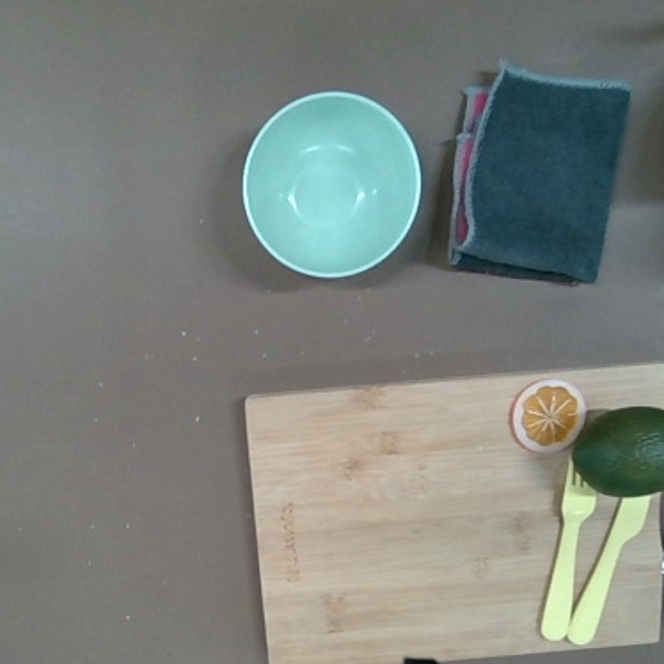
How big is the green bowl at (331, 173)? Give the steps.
Real size ≈ 12.0 cm
Opposite edges: (332, 93), (332, 277)
Apparent size = 277 - 93 = 184 px
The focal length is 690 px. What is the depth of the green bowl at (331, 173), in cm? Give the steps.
Distance = focal length * real size / apparent size = 690 * 12.0 / 184 = 45.0 cm
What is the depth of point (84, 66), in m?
0.497
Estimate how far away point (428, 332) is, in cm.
53.3
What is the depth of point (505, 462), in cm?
53.8
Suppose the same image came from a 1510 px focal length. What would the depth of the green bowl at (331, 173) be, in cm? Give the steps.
Distance = focal length * real size / apparent size = 1510 * 12.0 / 184 = 98.5 cm
